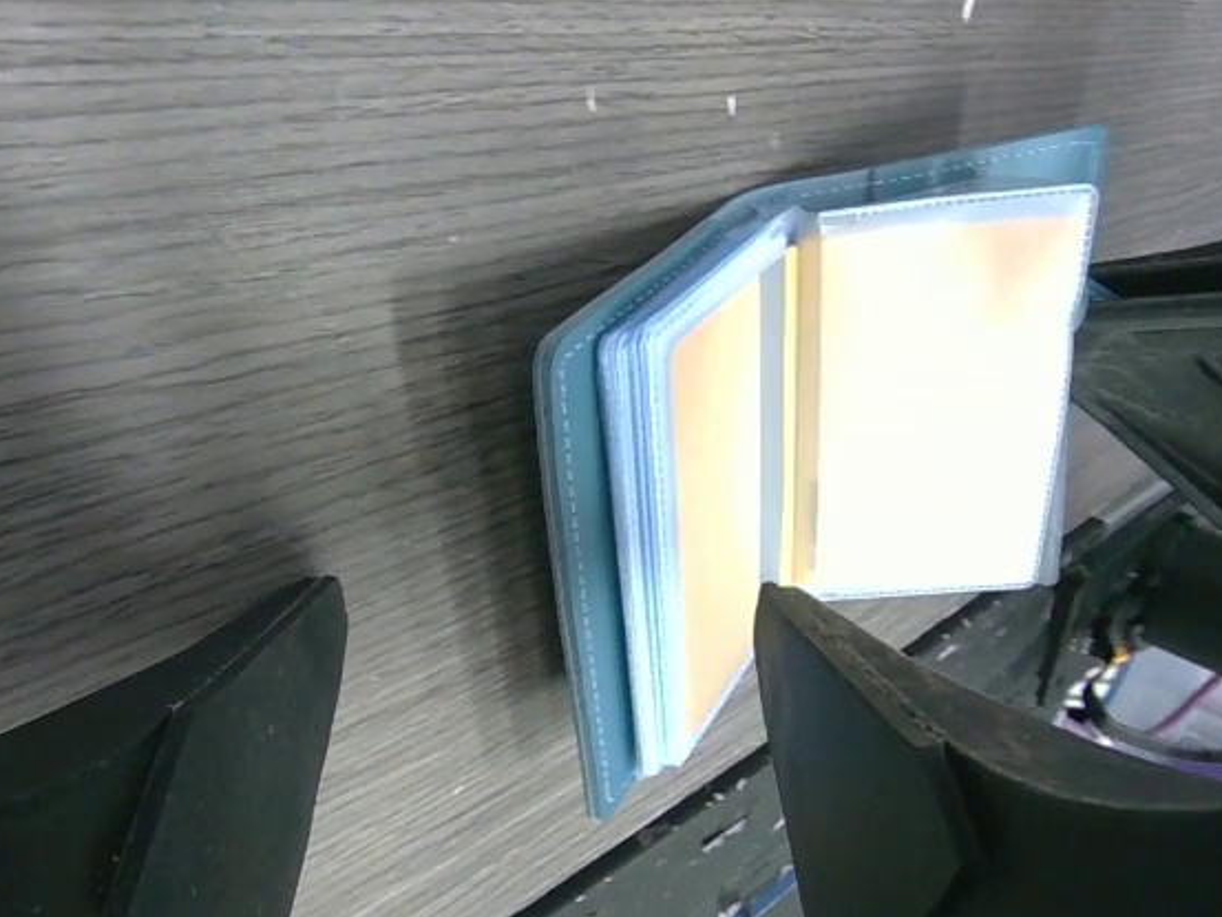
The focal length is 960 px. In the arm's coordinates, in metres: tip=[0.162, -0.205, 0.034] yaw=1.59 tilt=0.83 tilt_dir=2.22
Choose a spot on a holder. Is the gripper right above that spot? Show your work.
Holder: pixel (862, 412)
Going straight down, the gripper lands at: (450, 544)
Offset right in the image: about 0.089 m
Offset up in the image: about 0.009 m
Image right, in the arm's axes = (cos(yaw), sin(yaw)) = (cos(1.59), sin(1.59)) = (-0.019, 1.000)
Image up, in the arm's axes = (-sin(yaw), cos(yaw)) = (-1.000, -0.019)
Move = offset right * image right + offset up * image up = 0.089 * (-0.019, 1.000) + 0.009 * (-1.000, -0.019) = (-0.011, 0.089) m
Target = tip + move = (0.162, -0.205) + (-0.011, 0.089) = (0.151, -0.116) m
Distance to move = sqrt((-0.011)^2 + 0.089^2) = 0.090 m
Lined up (within 0.02 m)? 0.090 >= 0.02, so no
